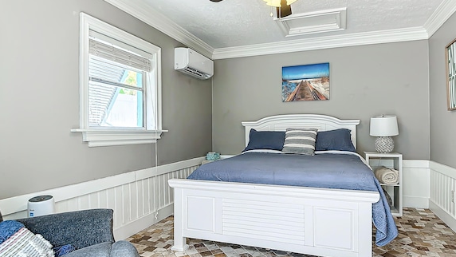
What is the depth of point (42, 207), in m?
1.863
